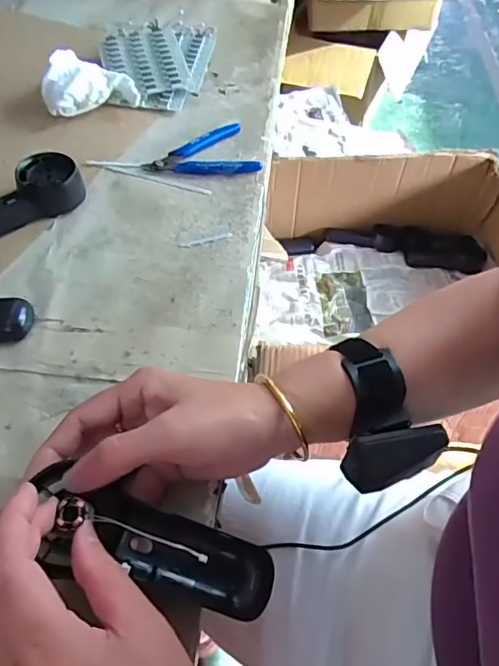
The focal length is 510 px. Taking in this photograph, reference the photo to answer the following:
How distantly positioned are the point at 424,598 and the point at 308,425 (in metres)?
0.14

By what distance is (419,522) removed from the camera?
38.4 centimetres

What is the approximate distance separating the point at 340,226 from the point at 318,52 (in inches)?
35.29

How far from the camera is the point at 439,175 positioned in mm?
941

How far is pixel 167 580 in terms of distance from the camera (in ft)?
0.95

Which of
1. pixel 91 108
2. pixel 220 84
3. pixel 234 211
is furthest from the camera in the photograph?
pixel 220 84

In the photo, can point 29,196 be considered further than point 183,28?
No

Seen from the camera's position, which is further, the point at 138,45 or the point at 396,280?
the point at 396,280

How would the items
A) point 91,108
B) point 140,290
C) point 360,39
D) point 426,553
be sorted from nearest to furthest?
1. point 426,553
2. point 140,290
3. point 91,108
4. point 360,39

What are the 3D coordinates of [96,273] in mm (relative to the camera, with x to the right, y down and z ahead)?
(-138, -54, 461)

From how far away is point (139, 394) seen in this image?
0.32 m

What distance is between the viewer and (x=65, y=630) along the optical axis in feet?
0.68

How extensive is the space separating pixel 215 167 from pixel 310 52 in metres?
1.30

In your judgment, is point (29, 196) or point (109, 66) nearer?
point (29, 196)

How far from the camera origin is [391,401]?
338 millimetres

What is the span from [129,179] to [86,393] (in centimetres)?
25.9

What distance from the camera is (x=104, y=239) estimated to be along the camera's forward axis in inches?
19.12

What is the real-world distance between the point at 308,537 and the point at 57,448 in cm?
24.9

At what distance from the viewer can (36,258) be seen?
0.46 m

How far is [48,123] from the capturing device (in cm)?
59.0

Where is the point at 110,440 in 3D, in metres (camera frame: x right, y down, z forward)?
(-0.077, 0.060, 0.286)

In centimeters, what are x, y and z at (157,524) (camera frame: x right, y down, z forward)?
(-5.4, 11.1, 29.8)

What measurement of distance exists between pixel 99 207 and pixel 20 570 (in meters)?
0.38
